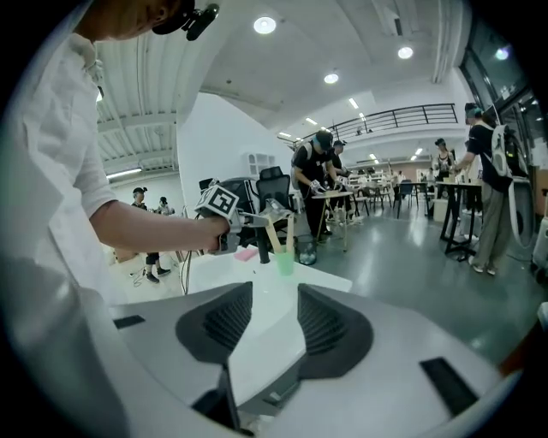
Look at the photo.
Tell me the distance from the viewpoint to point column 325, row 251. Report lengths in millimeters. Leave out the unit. 1521
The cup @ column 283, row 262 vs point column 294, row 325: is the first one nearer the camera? Nope.
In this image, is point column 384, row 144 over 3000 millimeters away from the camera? Yep.
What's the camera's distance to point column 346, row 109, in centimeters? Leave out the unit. 496.4
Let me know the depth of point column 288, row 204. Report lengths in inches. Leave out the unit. 68.3
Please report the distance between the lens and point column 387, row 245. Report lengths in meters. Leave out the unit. 1.303
